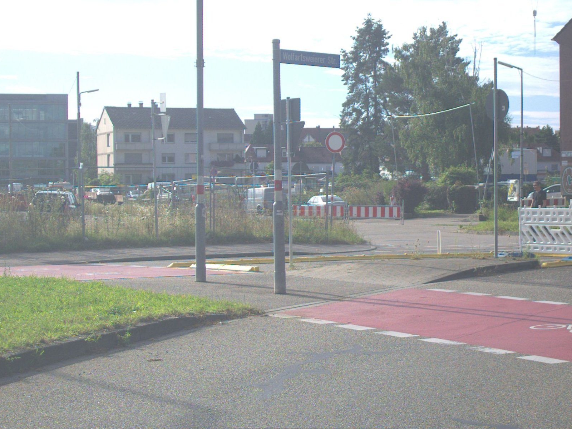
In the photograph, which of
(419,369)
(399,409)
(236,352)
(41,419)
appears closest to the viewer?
(41,419)

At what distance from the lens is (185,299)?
1555cm

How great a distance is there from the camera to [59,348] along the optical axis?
10597 mm

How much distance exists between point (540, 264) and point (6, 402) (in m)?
15.1

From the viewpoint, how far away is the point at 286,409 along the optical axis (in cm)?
857

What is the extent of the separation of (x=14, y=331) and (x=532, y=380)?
479cm

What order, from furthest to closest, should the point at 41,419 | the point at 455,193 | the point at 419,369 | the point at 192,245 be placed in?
the point at 455,193 > the point at 192,245 > the point at 419,369 > the point at 41,419

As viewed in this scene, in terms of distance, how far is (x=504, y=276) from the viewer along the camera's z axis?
68.3 feet

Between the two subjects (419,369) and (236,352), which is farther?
(236,352)

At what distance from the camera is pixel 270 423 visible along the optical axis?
811cm

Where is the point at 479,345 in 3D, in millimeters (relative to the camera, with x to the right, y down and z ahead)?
(1920, 1285, 12125)

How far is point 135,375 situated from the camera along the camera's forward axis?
10.0 m

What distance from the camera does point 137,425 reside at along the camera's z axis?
7.91 metres

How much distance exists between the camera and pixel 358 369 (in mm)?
10423

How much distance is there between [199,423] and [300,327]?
562cm

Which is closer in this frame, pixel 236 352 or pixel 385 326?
pixel 236 352

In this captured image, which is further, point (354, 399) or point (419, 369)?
point (419, 369)

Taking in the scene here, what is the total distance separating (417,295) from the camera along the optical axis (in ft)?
57.3

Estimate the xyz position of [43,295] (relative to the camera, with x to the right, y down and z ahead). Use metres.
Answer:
(-3.07, 1.01, 15.51)

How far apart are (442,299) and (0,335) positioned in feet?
24.7

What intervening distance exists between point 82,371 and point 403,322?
4.93m

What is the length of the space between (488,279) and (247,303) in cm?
552

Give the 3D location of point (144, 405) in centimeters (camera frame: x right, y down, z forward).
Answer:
(-100, 134, 865)
